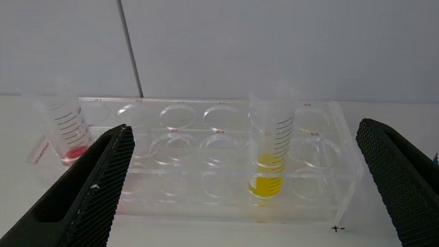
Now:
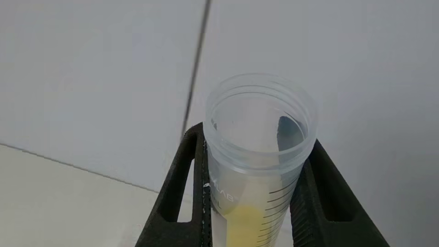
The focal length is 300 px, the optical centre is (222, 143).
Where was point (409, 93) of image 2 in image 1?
out of view
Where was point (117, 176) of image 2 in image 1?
[66, 88]
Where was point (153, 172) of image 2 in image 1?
[100, 61]
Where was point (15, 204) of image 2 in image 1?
out of view
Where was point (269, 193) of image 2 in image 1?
moved
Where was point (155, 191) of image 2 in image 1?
[115, 93]
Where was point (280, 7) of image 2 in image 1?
out of view
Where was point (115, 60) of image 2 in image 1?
out of view
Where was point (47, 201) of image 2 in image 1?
out of view
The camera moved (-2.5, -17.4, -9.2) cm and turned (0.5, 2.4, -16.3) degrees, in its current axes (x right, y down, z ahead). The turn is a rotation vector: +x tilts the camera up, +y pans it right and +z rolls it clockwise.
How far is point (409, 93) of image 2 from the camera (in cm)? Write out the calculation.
In image 1: out of view, so can't triangulate
Depth by eye: about 28.1 cm
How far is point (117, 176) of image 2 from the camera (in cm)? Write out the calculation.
In image 1: (66, 88)
Lens distortion: small
With the camera's turn undone = (66, 88) rotated by (-0.5, -2.4, 16.3) degrees = (72, 45)
Shift in y = 45 - 176 = -131 px
Pixels from centre = 45 - 143 = -98 px
Depth = (focal length * move down - pixels from centre * move ahead) / shift = (300 * (-17.4) - (-98) * (-9.2)) / (-131) = (-5220 - 901.6) / (-131) = -6121.6 / (-131) = 46.7 cm
